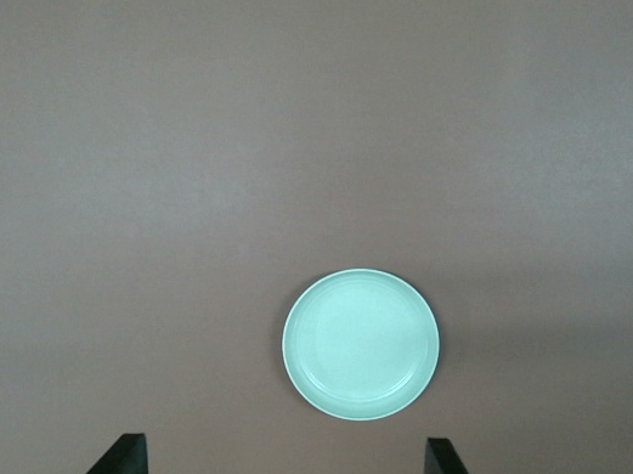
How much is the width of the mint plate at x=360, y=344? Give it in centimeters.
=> 20.2 cm
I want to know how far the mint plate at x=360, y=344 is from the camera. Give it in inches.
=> 24.5 in
